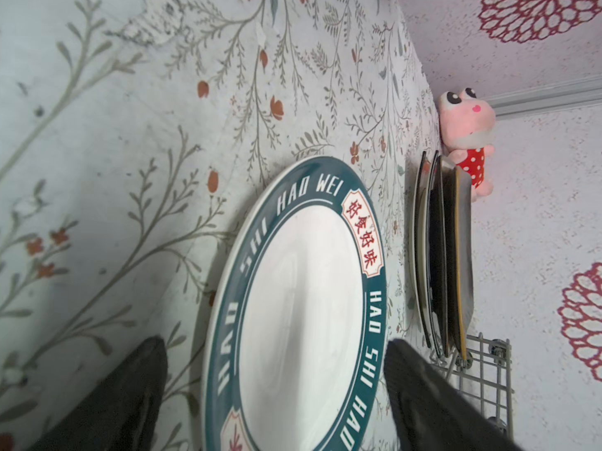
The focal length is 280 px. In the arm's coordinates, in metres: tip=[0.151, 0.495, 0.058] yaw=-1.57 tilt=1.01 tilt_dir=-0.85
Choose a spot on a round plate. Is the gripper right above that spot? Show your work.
Round plate: pixel (296, 333)
Spot straight below the gripper: (231, 340)
Gap right in the picture ≈ 0.052 m
Gap up in the picture ≈ -0.011 m (measured parallel to the ground, though from here the point appears above the landing spot)
Picture right, in the arm's axes = (cos(yaw), sin(yaw)) = (cos(-1.57), sin(-1.57)) = (0.001, -1.000)
Picture up, in the arm's axes = (-sin(yaw), cos(yaw)) = (1.000, 0.001)
Move = gap right × picture right + gap up × picture up = 0.052 × (0.001, -1.000) + (-0.011) × (1.000, 0.001) = (-0.011, -0.052) m
Target = tip + move = (0.151, 0.495) + (-0.011, -0.052) = (0.140, 0.443) m
Distance to move = √((-0.011)² + (-0.052)²) = 0.053 m
Lined up (within 0.02 m)? 0.053 ≥ 0.02, so no
